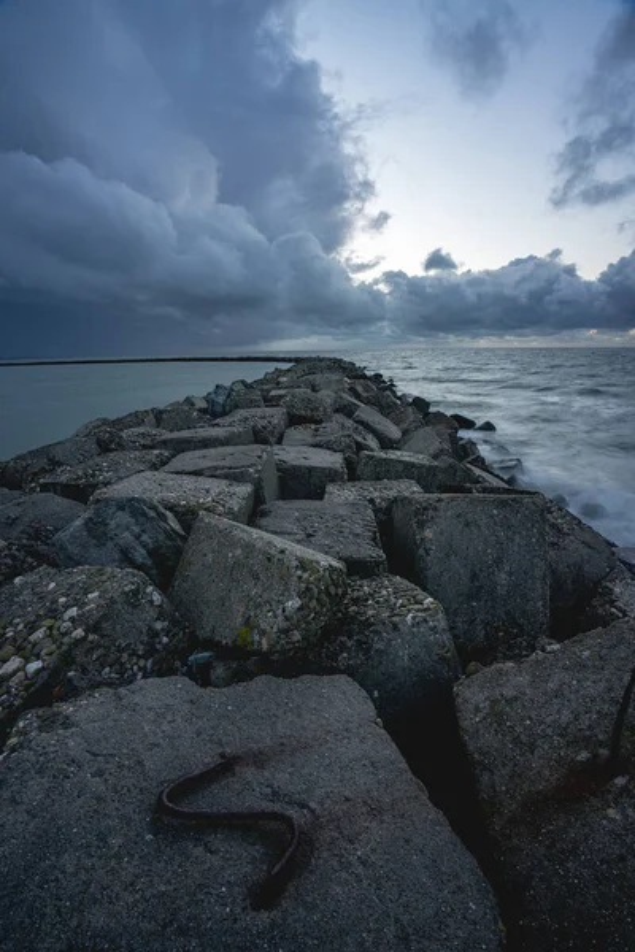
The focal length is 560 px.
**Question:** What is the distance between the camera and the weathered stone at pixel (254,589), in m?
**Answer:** It's about 4.14 meters away.

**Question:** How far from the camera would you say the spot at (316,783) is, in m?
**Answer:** Looks like 3.13 meters.

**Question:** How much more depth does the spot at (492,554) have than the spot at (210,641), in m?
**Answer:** Around 1.02 meters deeper.

